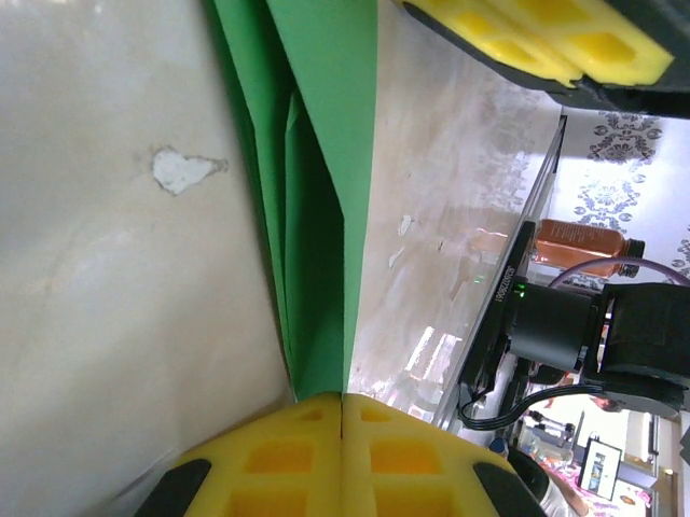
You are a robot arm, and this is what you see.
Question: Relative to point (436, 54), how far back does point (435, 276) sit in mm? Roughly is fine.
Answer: 52 millimeters

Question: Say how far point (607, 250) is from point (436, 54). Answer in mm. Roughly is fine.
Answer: 428 millimeters

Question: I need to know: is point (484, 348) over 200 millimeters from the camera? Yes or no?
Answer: yes

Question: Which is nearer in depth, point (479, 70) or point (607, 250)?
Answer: point (479, 70)

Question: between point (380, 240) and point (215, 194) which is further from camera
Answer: point (380, 240)

